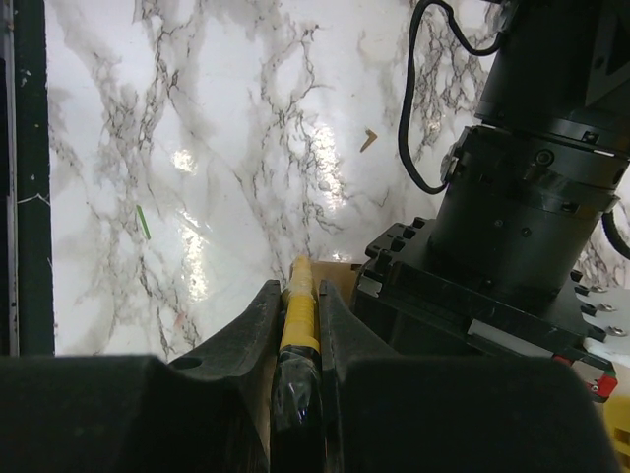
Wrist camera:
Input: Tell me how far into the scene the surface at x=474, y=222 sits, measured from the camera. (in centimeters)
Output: 14.7cm.
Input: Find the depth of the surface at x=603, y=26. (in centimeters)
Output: 10.1cm.
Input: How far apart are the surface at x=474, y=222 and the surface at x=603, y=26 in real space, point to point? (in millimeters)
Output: 70mm.
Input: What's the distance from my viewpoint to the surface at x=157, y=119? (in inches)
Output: 11.9in.
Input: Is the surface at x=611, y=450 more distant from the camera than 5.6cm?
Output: No.
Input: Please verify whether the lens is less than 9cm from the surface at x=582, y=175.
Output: No.
